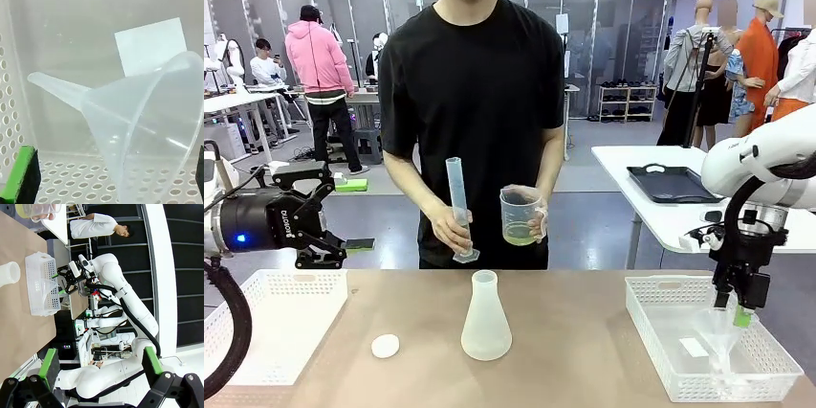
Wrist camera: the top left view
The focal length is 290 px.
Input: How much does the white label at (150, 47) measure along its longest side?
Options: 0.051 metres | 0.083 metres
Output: 0.051 metres
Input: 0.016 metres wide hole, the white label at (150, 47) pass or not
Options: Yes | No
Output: No
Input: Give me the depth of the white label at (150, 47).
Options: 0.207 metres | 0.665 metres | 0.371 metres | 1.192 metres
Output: 0.207 metres
